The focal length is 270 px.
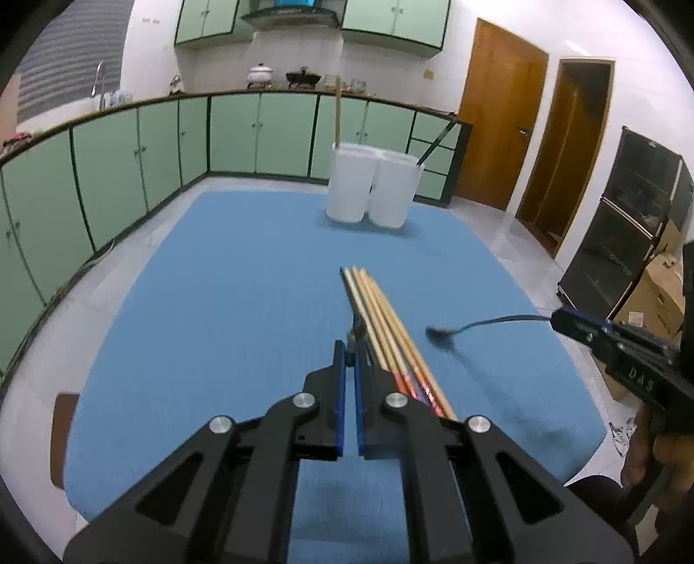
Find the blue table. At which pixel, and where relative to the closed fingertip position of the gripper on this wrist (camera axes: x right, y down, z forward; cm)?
(217, 304), offset (-13.9, -1.4, 12.7)

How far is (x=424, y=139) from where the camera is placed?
178.7cm

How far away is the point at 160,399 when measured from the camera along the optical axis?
0.538ft

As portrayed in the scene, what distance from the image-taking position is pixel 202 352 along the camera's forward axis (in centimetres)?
21.0

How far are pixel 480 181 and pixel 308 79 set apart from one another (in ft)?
6.56

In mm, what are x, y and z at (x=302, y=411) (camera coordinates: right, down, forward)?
(-14, 38, 74)

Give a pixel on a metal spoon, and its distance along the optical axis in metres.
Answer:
[439,335], 0.274 metres

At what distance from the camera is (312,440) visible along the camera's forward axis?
0.221 feet

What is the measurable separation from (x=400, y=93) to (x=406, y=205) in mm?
2283

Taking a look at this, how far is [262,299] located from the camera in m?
0.28

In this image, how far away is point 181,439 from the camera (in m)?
0.14

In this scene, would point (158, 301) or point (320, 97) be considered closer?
point (158, 301)

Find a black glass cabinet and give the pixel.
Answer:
(629, 226)

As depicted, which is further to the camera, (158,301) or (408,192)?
(408,192)

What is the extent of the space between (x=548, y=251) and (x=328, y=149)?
213.9 centimetres

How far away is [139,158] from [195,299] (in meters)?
1.56

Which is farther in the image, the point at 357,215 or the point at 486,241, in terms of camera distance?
the point at 486,241

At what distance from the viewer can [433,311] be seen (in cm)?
30.4

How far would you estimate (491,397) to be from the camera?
8.52 inches

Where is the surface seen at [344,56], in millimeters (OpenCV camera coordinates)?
(-44, -2087, 1772)
